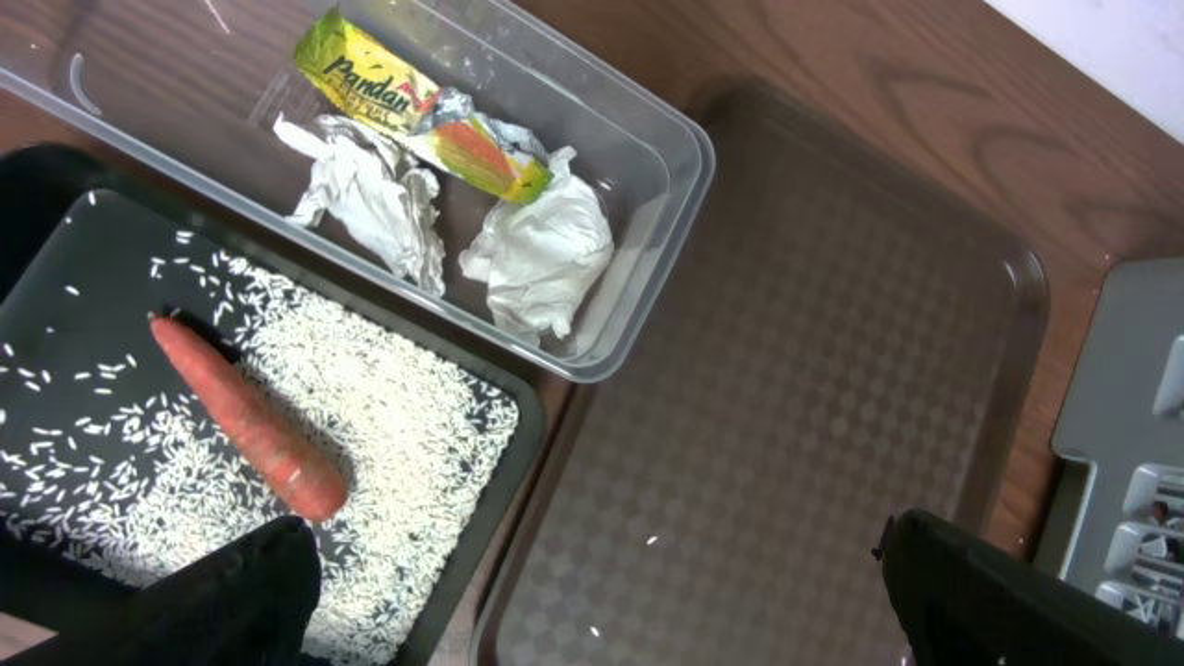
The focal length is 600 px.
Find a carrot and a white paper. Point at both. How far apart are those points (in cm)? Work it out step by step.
Carrot: pixel (302, 474), depth ≈ 29.3 cm
White paper: pixel (372, 185), depth ≈ 29.4 cm
Difference across the image ≈ 14.6 cm
Depth difference = 29.4 - 29.3 = 0.1 cm
Total distance = √(difference across the image² + depth difference²) = √(14.6² + 0.1²) = 14.6 cm
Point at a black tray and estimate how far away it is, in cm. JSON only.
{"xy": [50, 591], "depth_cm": 27.6}
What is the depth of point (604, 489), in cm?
35.5
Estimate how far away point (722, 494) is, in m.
0.374
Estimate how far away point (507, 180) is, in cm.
29.2
